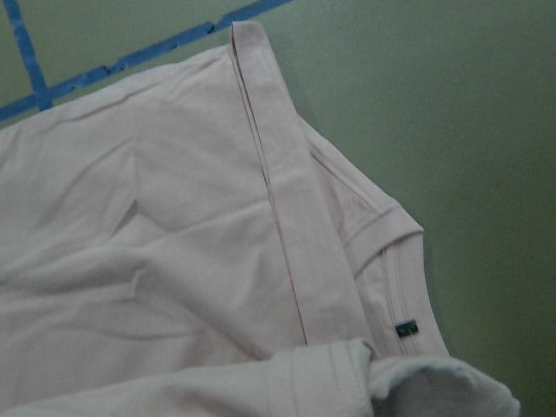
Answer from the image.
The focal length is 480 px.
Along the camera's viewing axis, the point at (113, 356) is 29 centimeters out.
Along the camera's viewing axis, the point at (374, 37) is 32 centimeters out.
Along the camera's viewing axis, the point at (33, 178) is 32 centimeters out.
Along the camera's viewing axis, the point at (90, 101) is 32 centimeters out.
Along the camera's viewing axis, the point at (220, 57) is 32 centimeters out.
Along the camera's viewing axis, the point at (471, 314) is 29 centimeters out.
